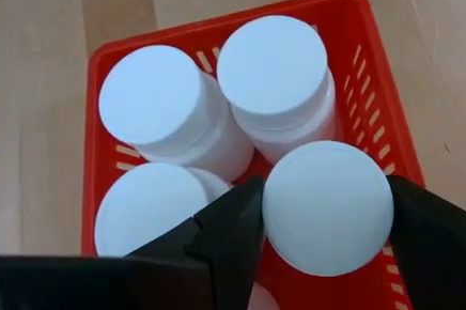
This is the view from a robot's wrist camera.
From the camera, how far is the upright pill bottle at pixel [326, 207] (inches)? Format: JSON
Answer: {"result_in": 3.5}
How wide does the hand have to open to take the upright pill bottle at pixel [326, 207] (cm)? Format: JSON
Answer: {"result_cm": 3.3}
